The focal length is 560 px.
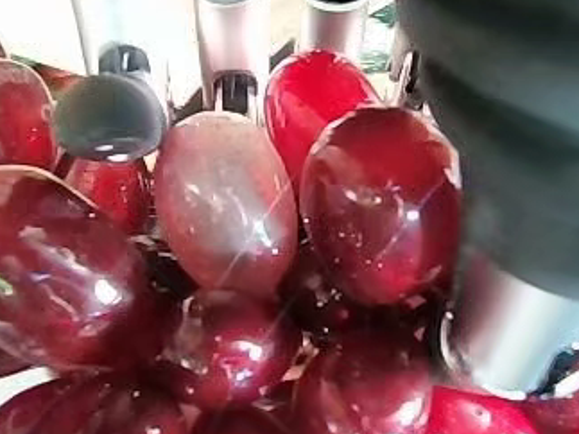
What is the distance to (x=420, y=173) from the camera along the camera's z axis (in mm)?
82

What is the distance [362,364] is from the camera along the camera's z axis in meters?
0.090

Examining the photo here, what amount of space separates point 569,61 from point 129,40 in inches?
3.46

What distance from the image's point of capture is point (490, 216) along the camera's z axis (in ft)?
0.222

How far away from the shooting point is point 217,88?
14.8 cm

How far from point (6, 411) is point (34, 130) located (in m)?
0.054

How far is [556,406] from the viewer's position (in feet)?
0.325

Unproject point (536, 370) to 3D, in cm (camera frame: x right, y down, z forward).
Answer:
(3.5, 2.2, 8.1)

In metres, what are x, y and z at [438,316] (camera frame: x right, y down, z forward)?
(0.024, 0.016, 0.090)

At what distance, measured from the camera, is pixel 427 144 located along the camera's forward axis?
0.083 meters

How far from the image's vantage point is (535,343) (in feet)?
0.255

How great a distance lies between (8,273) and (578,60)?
0.259 feet

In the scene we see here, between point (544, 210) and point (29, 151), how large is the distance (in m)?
0.095

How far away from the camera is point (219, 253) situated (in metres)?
0.091

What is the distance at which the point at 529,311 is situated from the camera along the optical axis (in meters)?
0.074

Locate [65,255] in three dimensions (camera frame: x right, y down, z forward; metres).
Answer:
(-0.035, 0.006, 0.087)

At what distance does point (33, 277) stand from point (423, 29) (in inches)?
2.59
